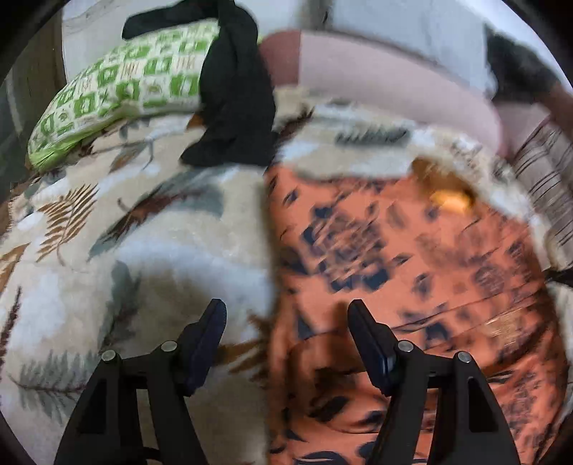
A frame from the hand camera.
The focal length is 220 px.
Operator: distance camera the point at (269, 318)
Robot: 14.4 cm or so.
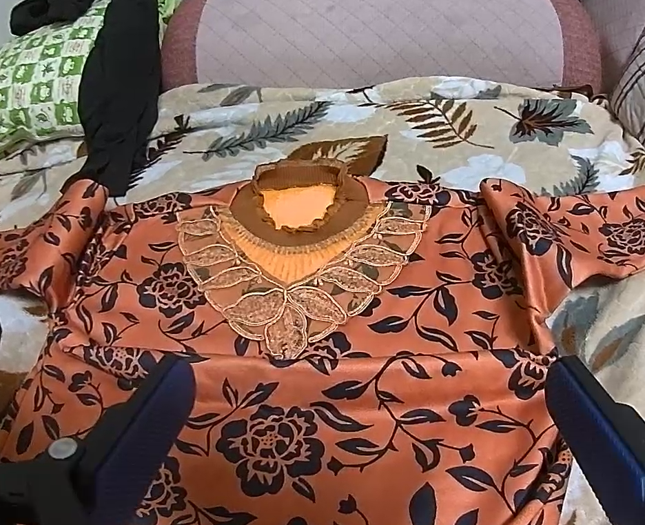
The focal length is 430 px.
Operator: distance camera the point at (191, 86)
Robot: 66.2 cm or so.
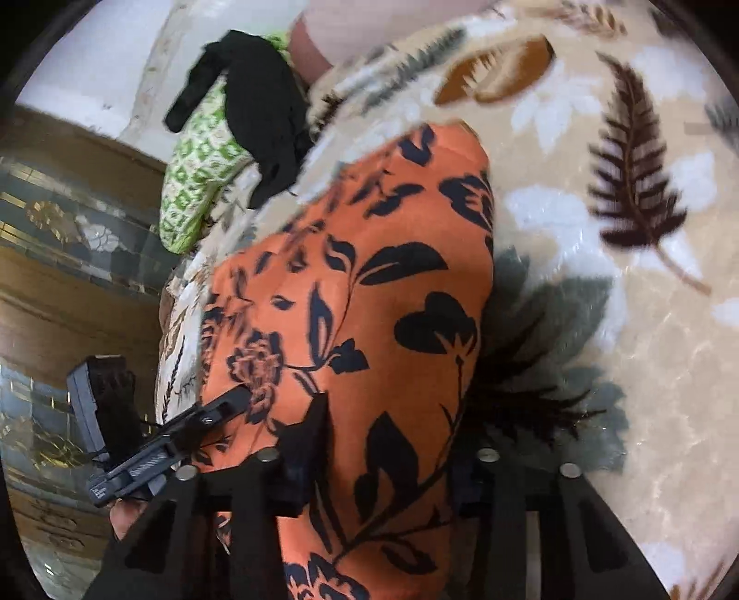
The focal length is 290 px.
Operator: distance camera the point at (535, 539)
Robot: 7.8 cm or so.
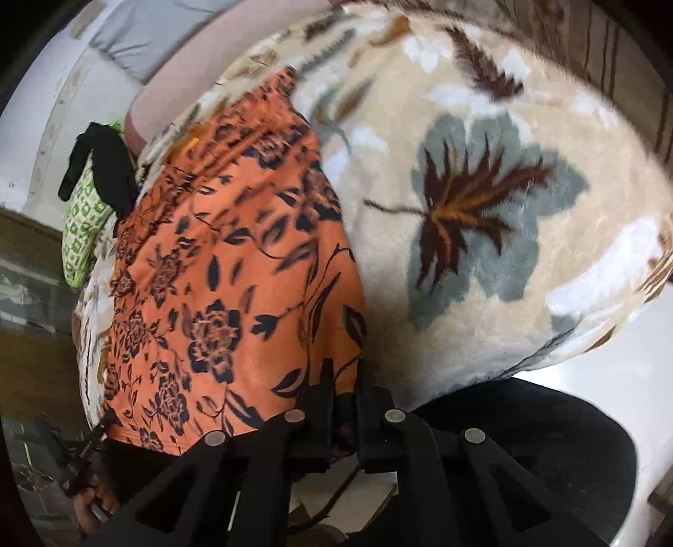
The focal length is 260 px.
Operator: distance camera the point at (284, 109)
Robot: 25.5 cm or so.
